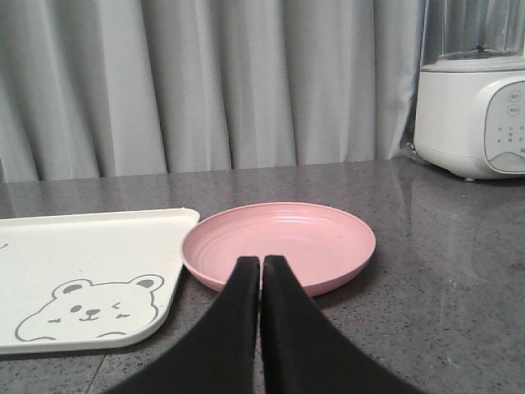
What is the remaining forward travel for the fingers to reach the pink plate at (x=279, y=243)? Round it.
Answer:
12 inches
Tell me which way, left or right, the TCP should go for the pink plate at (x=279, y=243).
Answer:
right
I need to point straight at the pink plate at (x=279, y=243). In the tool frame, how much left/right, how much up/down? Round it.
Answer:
1 inch right, 6 inches down
